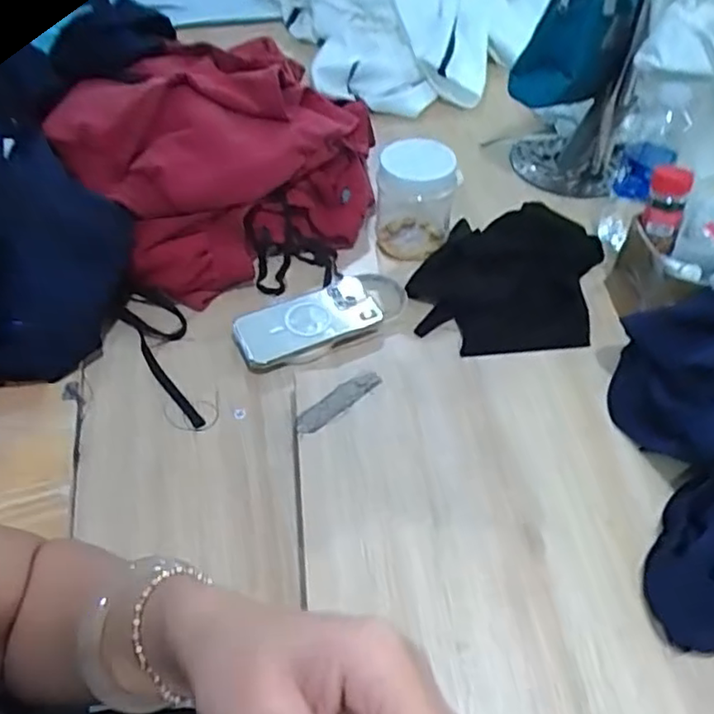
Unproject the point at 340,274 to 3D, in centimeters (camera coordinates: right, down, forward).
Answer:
(-2.1, -10.3, 80.6)

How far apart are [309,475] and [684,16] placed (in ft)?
2.081

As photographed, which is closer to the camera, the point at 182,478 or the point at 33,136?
the point at 182,478

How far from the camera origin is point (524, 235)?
2.486 ft

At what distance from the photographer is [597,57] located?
849 mm

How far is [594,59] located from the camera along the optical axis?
2.805 ft

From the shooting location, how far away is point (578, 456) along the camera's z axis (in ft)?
1.896

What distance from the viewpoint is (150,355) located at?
700 mm

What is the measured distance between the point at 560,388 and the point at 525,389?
3.8 cm

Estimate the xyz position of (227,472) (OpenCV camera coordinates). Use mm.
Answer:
(-127, 113, 633)

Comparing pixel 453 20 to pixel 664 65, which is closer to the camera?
pixel 664 65

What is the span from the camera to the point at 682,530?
512mm

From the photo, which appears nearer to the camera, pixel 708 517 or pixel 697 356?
pixel 708 517

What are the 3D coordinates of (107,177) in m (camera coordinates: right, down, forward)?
(-0.287, -0.206, 0.739)

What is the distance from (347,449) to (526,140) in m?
0.654

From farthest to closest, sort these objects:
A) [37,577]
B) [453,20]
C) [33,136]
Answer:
[453,20] > [33,136] > [37,577]

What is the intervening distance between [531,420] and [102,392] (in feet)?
1.423

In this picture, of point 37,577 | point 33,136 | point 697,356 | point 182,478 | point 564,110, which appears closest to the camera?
point 37,577

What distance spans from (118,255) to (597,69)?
26.37 inches

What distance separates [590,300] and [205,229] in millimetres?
480

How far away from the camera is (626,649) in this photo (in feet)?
1.575

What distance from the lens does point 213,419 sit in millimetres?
657

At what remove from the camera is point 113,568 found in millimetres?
363
